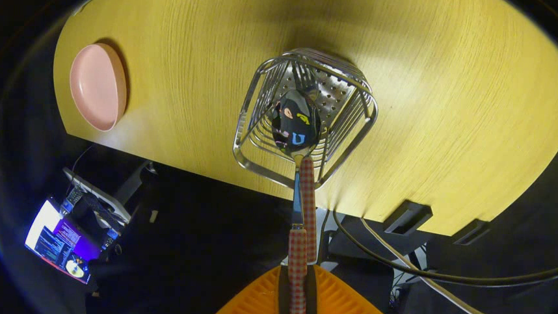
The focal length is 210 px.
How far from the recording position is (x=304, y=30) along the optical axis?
6.64 inches

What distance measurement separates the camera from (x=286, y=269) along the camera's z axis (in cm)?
11.7

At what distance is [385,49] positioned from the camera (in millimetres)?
157

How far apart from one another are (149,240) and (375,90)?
1.534 ft

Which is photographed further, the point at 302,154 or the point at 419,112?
the point at 419,112

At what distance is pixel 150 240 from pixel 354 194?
0.396 metres

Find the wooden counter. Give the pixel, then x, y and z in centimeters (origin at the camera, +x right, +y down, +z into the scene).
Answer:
[464, 93], at (18.5, -8.7, 14.8)

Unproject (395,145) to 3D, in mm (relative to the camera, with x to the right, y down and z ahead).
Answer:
(133, -19, 221)

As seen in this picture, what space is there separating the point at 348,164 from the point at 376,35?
180mm

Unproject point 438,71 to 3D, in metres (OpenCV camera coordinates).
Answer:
(0.148, -0.104, 0.148)

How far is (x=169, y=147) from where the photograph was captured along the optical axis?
1.128 ft

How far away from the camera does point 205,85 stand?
0.790 ft

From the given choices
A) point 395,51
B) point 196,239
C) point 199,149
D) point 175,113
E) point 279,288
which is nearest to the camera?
point 279,288

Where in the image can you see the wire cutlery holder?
(330, 97)

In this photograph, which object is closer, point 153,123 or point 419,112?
point 419,112

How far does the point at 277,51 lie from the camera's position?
0.191 metres

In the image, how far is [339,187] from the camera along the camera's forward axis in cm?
29.2

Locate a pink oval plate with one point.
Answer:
(99, 86)

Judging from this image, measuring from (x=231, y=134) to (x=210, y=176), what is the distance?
124mm

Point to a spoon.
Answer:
(301, 203)

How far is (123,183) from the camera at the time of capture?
3.424ft

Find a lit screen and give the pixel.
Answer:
(60, 245)
